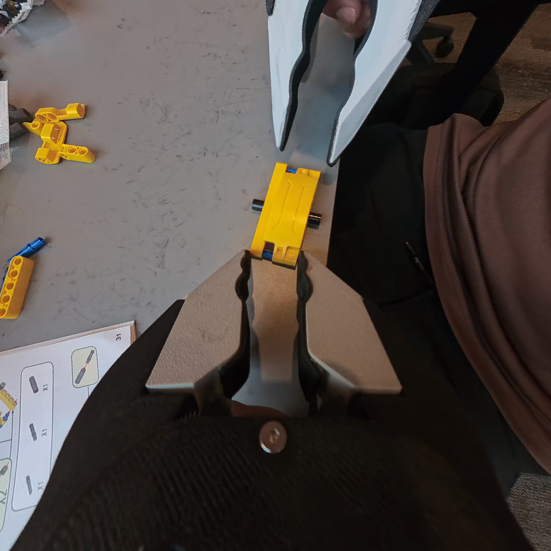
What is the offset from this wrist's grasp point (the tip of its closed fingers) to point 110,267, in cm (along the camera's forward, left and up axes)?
(0.2, 11.0, -0.9)

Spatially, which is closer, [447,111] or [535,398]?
[535,398]

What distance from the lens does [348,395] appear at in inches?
2.47

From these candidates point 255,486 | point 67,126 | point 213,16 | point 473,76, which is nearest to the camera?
point 255,486

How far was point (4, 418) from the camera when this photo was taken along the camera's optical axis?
13.2 cm

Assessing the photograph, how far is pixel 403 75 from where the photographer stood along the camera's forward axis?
52.7 centimetres

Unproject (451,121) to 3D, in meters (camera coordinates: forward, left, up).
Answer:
(0.265, -0.202, 0.177)

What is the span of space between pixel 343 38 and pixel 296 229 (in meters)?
0.191

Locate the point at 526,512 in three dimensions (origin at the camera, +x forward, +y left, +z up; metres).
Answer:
(0.691, -0.751, -0.709)

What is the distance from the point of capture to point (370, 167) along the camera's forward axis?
0.261 metres

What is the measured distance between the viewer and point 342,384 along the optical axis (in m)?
0.064

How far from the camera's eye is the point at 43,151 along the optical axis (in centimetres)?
16.8

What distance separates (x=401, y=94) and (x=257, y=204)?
0.608 meters

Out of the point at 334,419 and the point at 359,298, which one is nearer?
the point at 334,419

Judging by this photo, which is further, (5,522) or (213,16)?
(213,16)

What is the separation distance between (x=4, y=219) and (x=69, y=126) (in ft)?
0.279

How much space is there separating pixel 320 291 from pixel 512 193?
202mm

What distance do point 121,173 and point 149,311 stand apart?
10.7cm

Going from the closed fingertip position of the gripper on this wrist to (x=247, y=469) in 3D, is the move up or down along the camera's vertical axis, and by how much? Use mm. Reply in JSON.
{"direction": "down", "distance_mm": 53}

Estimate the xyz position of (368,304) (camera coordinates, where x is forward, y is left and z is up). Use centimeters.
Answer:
(9.1, -3.7, -1.1)

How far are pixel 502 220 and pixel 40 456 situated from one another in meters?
0.347

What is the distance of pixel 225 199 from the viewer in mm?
166

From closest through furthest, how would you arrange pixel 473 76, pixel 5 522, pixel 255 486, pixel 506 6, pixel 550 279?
pixel 255 486 → pixel 5 522 → pixel 550 279 → pixel 506 6 → pixel 473 76

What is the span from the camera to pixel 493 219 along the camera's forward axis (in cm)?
19.2

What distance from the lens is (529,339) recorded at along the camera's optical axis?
17.9 centimetres

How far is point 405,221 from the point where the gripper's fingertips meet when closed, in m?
0.175

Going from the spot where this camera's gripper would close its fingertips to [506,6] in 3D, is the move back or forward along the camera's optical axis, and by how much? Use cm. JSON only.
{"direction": "forward", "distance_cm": 9.2}
